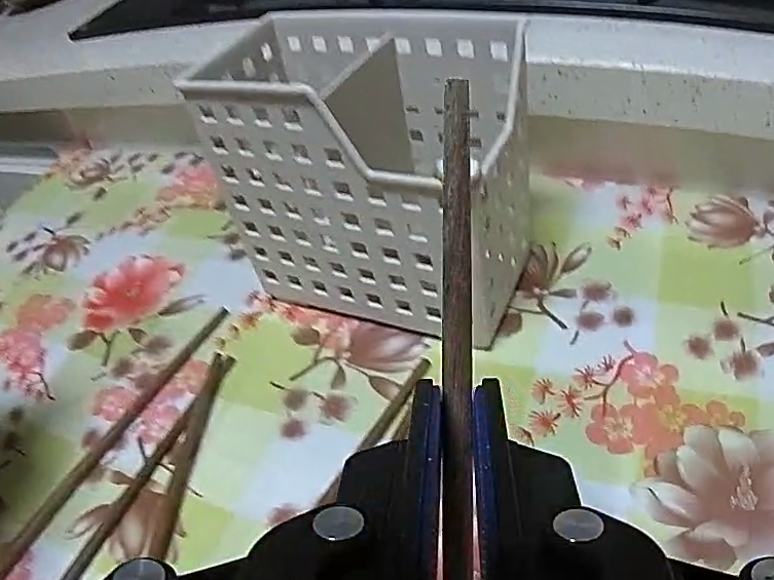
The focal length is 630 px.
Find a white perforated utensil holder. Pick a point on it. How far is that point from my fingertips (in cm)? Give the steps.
Where the fingertips would meet: at (458, 421), depth ≈ 12.9 cm
White perforated utensil holder: at (321, 113), depth ≈ 25.0 cm
Forward = object depth - fingertip depth = 25.0 - 12.9 = 12.1 cm
Right of the fingertips ≈ -5.5 cm
Down from the fingertips ≈ -9.1 cm
Straight-line distance = √(forward² + right² + down²) = √(12.1² + (-5.5)² + (-9.1)²) = 16.1 cm
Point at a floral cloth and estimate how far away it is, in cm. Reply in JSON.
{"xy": [748, 377], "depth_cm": 28.9}
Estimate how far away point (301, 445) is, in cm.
29.0
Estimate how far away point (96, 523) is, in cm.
25.8
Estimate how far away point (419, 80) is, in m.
0.316
